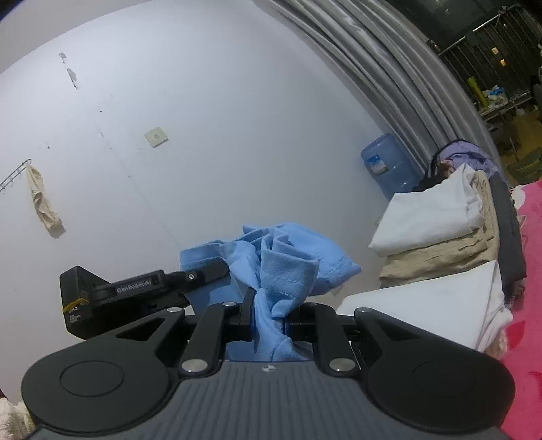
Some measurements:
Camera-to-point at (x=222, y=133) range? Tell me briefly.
1.092 m, roughly.
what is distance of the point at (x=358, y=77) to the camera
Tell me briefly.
The point at (x=358, y=77) sits about 1.214 m away.
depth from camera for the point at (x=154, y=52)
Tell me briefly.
It's 1.029 m away.
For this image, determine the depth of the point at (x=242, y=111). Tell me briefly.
Somewhere near 1.152 m.
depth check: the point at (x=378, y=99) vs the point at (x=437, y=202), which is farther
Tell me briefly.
The point at (x=378, y=99) is more distant.
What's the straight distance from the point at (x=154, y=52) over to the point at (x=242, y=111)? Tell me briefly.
About 0.645 m.
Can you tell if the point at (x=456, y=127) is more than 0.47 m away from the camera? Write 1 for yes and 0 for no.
1
